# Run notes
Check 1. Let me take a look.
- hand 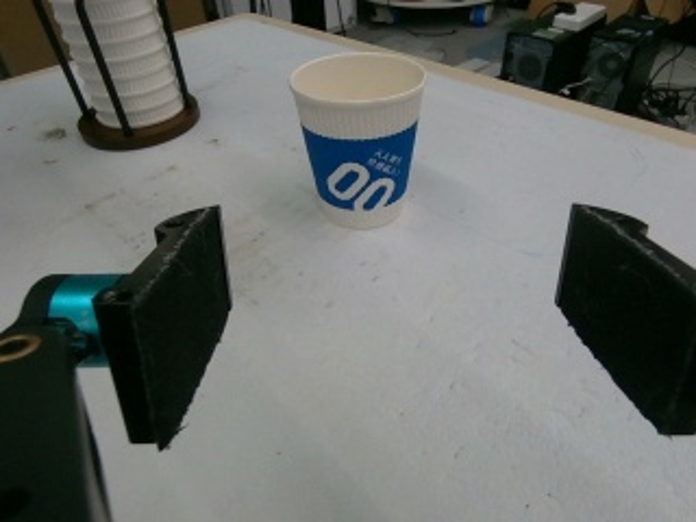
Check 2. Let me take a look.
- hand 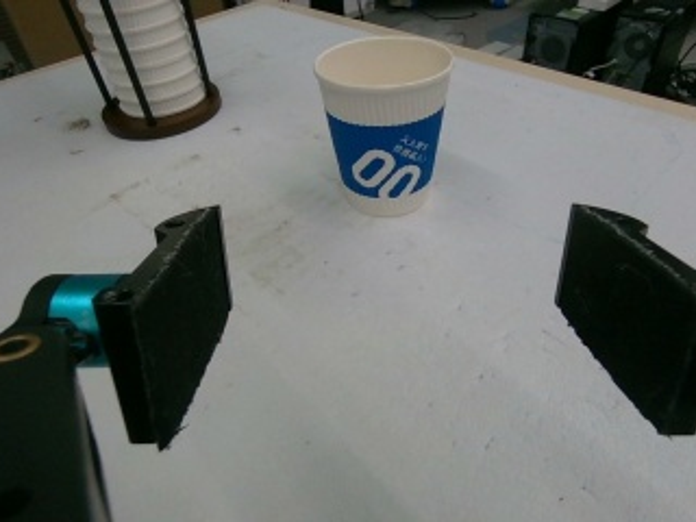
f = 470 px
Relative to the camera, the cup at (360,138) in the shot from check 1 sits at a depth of 262mm.
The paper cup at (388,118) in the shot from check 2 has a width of 64mm.
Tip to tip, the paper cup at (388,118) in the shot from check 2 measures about 109mm.
